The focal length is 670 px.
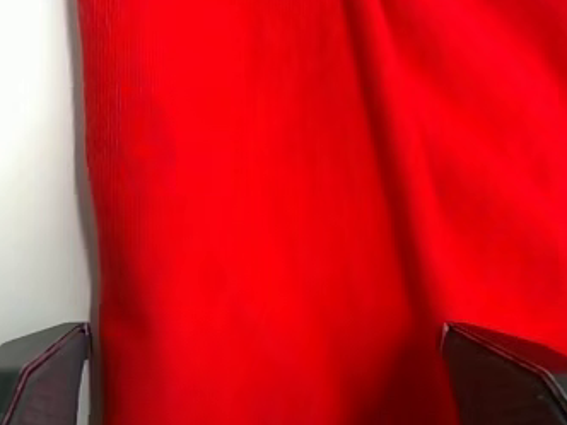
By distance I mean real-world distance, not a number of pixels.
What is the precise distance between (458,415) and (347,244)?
0.032 meters

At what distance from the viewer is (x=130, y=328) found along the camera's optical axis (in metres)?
0.095

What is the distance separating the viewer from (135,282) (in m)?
0.098

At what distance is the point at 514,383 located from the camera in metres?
0.079

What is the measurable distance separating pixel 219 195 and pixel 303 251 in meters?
0.016

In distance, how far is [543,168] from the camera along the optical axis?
120 mm

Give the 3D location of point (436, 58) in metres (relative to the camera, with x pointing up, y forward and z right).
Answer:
(0.027, 0.125, 0.027)

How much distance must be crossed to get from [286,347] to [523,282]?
0.041 meters

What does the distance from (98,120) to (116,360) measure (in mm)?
39

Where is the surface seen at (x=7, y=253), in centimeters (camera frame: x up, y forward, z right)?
(-0.6, 10.0, -4.3)

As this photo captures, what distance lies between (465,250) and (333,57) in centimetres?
4.1

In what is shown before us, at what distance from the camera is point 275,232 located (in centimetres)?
10.7

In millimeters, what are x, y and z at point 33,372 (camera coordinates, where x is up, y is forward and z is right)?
(-18, 73, -29)

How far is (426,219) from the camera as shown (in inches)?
4.35

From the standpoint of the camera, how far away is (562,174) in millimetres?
120

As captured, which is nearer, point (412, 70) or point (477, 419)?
point (477, 419)

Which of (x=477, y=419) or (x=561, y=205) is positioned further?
(x=561, y=205)

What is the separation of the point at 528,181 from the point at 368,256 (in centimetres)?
3.2

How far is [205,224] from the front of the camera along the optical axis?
0.337 feet

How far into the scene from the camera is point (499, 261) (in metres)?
0.111
